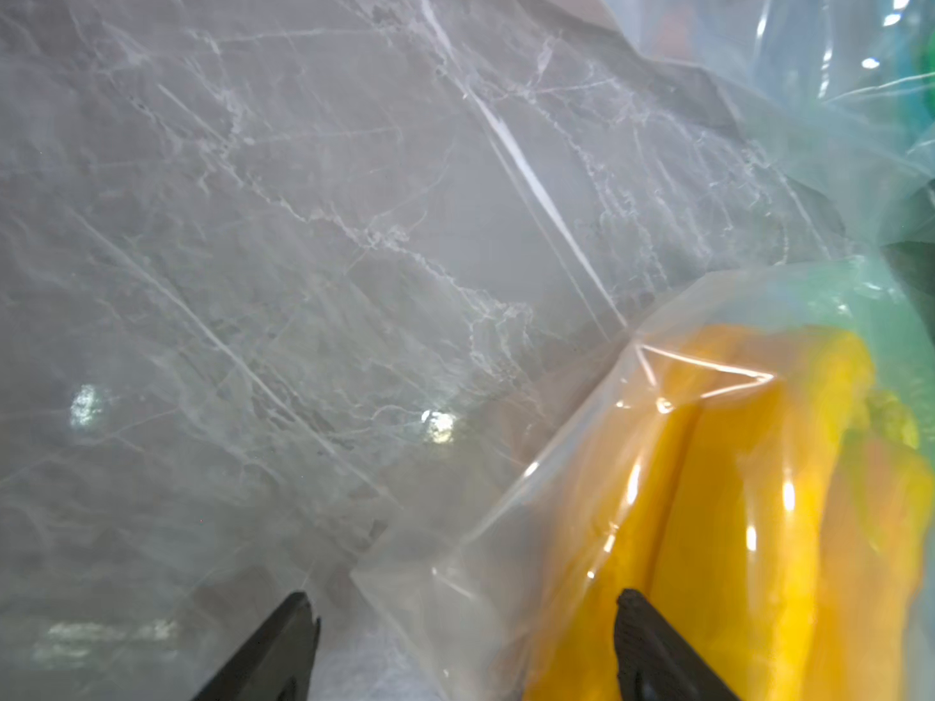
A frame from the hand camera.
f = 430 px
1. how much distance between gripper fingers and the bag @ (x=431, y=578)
My estimate: 39 millimeters.
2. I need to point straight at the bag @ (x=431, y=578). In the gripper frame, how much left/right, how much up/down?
Move the gripper 11 millimeters to the left and 24 millimeters down.
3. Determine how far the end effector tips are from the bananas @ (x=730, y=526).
About 71 millimeters.
